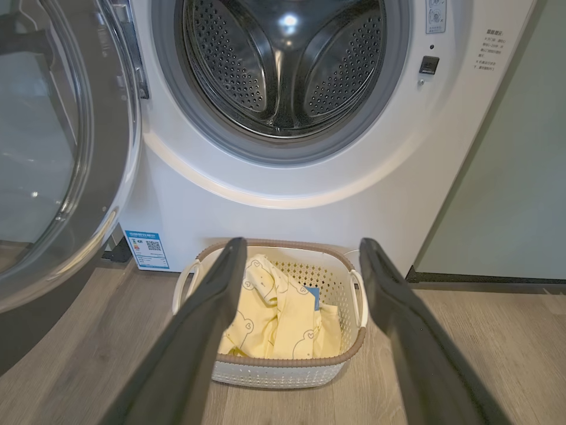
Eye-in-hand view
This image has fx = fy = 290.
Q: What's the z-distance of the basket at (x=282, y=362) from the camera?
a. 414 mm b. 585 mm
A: a
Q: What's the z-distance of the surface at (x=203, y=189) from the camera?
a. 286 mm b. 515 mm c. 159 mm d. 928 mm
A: b
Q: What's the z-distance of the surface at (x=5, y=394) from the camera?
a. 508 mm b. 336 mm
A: a
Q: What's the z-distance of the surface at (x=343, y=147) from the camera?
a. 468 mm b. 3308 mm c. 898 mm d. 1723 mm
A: a
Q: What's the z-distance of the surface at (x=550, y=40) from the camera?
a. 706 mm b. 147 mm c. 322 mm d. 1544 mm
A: c
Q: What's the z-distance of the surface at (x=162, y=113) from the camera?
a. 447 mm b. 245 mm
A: a
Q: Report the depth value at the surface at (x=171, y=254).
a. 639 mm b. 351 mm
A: a
